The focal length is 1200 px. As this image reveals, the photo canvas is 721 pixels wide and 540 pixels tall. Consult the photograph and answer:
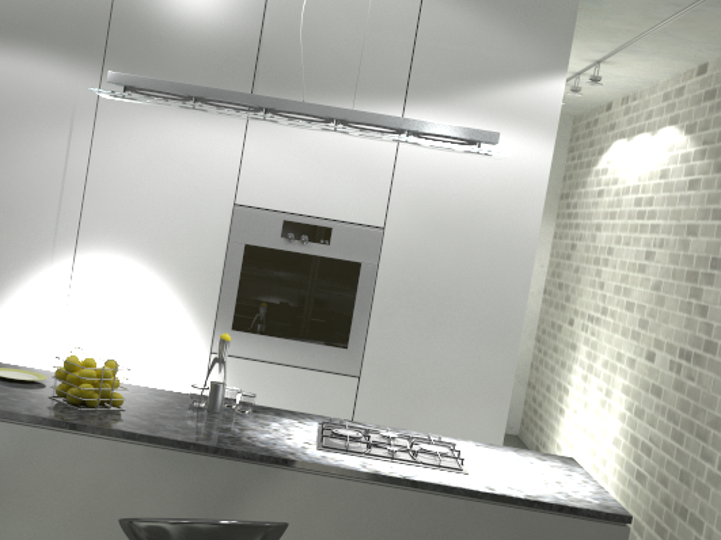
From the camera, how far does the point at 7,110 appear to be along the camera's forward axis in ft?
18.0

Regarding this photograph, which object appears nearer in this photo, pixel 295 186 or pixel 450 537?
pixel 450 537

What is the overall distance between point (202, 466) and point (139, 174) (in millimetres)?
2190

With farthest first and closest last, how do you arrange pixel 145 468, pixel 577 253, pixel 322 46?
1. pixel 577 253
2. pixel 322 46
3. pixel 145 468

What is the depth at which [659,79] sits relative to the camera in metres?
8.30

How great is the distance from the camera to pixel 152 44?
550 centimetres

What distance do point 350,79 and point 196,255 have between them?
1078 mm

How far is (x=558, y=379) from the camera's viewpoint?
32.8ft

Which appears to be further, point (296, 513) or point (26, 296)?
point (26, 296)

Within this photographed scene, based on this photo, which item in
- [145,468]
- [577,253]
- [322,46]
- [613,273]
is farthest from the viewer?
[577,253]

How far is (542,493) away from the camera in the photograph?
3.83m

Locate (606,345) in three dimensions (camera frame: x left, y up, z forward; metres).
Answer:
(-1.72, -0.53, 8.61)

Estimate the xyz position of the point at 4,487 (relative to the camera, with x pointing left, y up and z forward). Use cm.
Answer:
(110, -68, 366)

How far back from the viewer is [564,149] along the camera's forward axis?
11270 mm

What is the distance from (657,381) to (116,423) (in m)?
4.30

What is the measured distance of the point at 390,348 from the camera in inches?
220

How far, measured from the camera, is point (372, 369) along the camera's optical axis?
559 centimetres

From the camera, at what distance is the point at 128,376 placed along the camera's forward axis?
18.2 feet

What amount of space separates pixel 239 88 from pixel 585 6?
6.32 feet

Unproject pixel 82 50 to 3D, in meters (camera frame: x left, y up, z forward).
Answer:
(1.28, 1.01, 5.49)

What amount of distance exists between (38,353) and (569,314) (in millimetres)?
5496

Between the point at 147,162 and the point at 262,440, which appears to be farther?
the point at 147,162

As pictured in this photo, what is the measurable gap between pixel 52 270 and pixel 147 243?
0.47 meters
